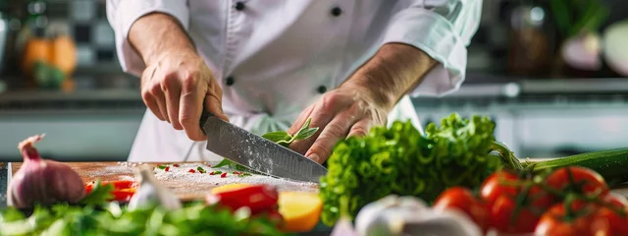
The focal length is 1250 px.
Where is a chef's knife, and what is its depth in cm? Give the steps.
Location: (257, 151)
Edges: (200, 125), (319, 177)
Span in the image = sqrt((319 - 200)^2 + (177 - 125)^2) = 130 px
True span ≈ 18.1 cm
Distance from the camera = focal length * true span / span in the image = 1250 * 18.1 / 130 = 174.0 cm
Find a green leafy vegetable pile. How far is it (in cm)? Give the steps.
Location: (406, 162)
Edges: (320, 186), (493, 141)
Span in the image = sqrt((493 - 320)^2 + (186 - 141)^2) = 179 px
True span ≈ 20.3 cm
Distance from the camera = focal length * true span / span in the image = 1250 * 20.3 / 179 = 141.8 cm
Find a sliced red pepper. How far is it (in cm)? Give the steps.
Location: (247, 198)
Edges: (206, 200), (278, 197)
Span in the image = sqrt((278 - 206)^2 + (200 - 197)^2) = 72 px
True span ≈ 7.7 cm
Distance from the camera = focal length * true span / span in the image = 1250 * 7.7 / 72 = 133.7 cm
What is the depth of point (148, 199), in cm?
125.7
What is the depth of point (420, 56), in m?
1.961
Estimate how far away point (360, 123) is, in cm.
176.7
